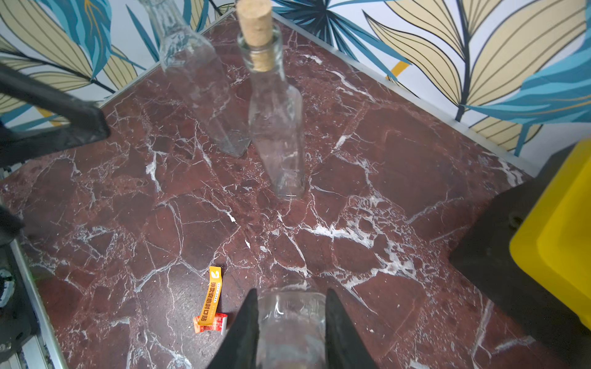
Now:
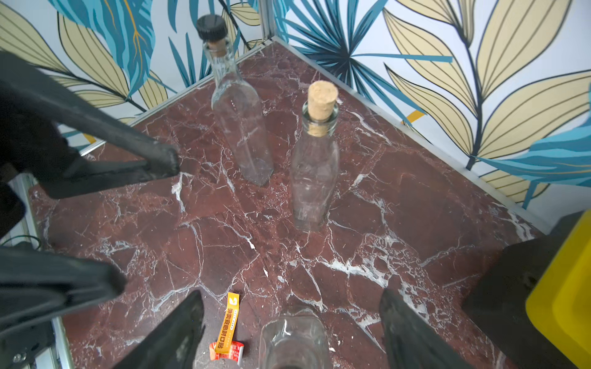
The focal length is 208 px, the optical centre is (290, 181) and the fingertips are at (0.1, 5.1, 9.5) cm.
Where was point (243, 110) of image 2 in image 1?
[196, 67]
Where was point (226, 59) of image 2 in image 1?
[167, 7]
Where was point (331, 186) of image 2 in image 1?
[297, 139]
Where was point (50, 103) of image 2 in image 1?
out of view
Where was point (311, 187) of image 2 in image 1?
[273, 140]
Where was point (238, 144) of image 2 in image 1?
[212, 116]
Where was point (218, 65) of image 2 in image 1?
[159, 14]
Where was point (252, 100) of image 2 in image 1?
[207, 56]
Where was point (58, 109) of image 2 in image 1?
out of view
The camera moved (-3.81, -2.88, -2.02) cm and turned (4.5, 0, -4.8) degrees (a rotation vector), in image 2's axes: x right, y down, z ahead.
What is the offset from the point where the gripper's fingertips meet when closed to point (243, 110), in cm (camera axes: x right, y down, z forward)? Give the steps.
In image 1: (196, 67)
Lens distortion: small
Corrected for the turn = (196, 67) rotated by (-4.5, 0, 4.8) degrees = (209, 80)
Parallax in x = 209 − 243 = -34 px
Pixels from centre = 209 − 290 = -81 px
Depth = (focal length × move right − pixels from centre × move ahead) ÷ parallax = (208 × (-3.81) − (-81) × (-2.02)) ÷ (-34) = (-792.48 − 163.62) ÷ (-34) = -956.1 ÷ (-34) = 28.1 cm
Right of the camera ≈ -6.4 cm
Down from the camera ≈ -9.0 cm
Offset = (right, down, depth) − fingertips = (-6.4, -9.0, 28.1) − (0.1, 5.1, 9.5) = (-6.5, -14.1, 18.6) cm
Between the fingers? no
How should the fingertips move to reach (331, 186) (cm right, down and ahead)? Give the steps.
In image 1: (297, 139)
Lens distortion: small
Corrected for the turn = (297, 139) rotated by (-4.5, 0, 4.8) degrees = (300, 156)
Parallax in x = 300 − 331 = -31 px
Pixels from centre = 300 − 290 = 10 px
Depth = (focal length × move right − pixels from centre × move ahead) ÷ parallax = (208 × (-3.81) − 10 × (-2.02)) ÷ (-31) = (-792.48 − (-20.2)) ÷ (-31) = -772.28 ÷ (-31) = 24.9 cm
Right of the camera = (x − centre x) × depth ÷ focal length = (331 − 290) × 24.9 ÷ 208 = 4.9 cm
Down from the camera = (y − centre y) × depth ÷ focal length = (186 − 181) × 24.9 ÷ 208 = 0.6 cm
Offset = (right, down, depth) − fingertips = (4.9, 0.6, 24.9) − (0.1, 5.1, 9.5) = (4.8, -4.5, 15.4) cm
Between the fingers? no
